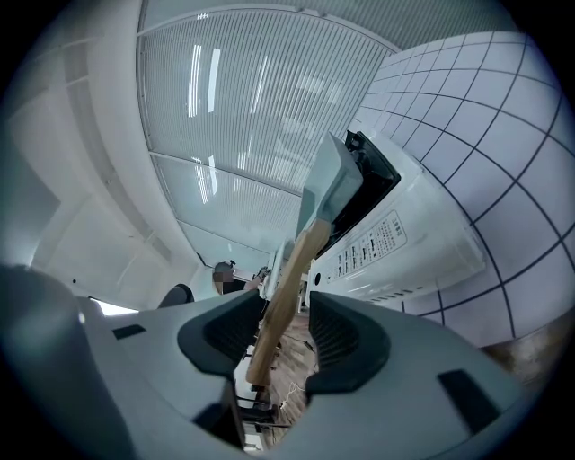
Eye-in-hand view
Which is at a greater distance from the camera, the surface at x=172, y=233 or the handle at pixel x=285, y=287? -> the surface at x=172, y=233
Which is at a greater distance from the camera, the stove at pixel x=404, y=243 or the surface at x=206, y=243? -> the surface at x=206, y=243
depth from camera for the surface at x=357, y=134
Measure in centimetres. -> 23 centimetres
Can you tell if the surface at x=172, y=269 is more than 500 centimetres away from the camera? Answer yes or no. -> no
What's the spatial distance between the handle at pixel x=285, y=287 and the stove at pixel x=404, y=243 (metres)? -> 0.10 metres
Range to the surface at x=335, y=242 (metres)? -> 0.21 metres
